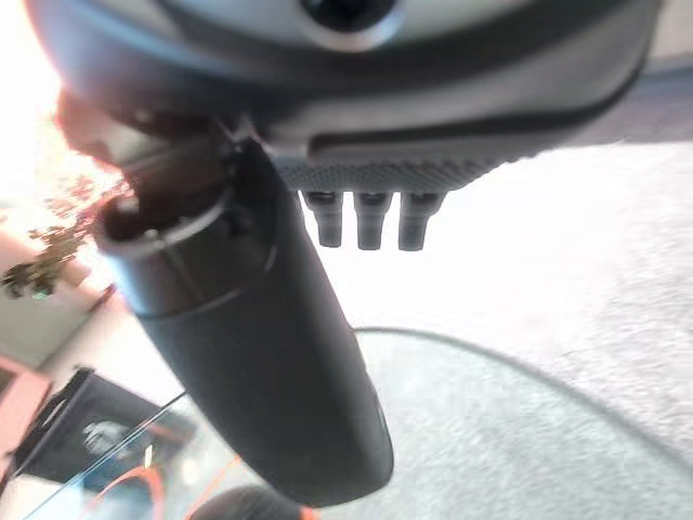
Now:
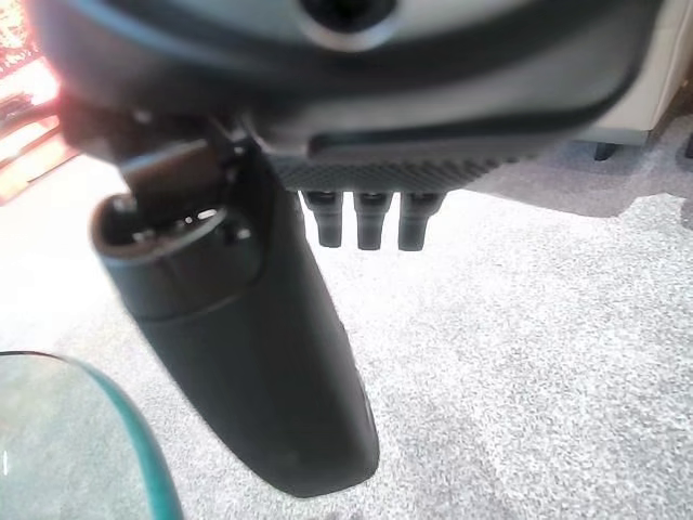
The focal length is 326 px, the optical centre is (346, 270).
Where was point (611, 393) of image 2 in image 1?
out of view
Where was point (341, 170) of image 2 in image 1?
on the gripper
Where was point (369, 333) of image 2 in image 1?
[559, 311]
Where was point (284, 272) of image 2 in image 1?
on the gripper
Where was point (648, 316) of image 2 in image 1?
out of view
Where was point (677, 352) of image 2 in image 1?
out of view
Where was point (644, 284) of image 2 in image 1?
out of view
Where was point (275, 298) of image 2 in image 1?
on the gripper
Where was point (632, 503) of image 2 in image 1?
out of view
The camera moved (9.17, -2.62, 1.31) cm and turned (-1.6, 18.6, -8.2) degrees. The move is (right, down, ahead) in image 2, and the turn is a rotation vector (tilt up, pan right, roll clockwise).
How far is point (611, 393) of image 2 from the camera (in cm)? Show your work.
Match in image 1: out of view, so can't triangulate
Depth by eye ≈ 36.3 cm
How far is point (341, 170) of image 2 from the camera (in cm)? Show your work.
Match in image 1: it moves with the camera, so can't triangulate
Depth by eye ≈ 6.8 cm
